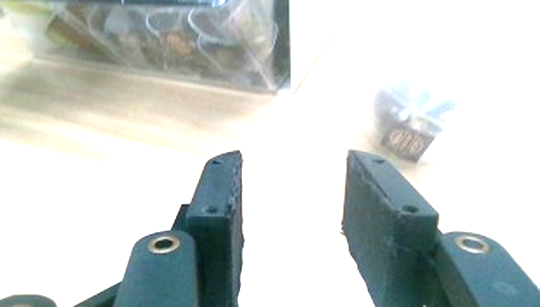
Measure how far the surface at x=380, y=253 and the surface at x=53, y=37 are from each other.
29.6 centimeters

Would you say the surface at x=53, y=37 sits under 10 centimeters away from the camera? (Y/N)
N

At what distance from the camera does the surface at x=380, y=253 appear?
7.9 centimeters

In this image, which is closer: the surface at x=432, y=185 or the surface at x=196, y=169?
The surface at x=432, y=185

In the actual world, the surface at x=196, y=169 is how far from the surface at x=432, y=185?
11.8 centimeters

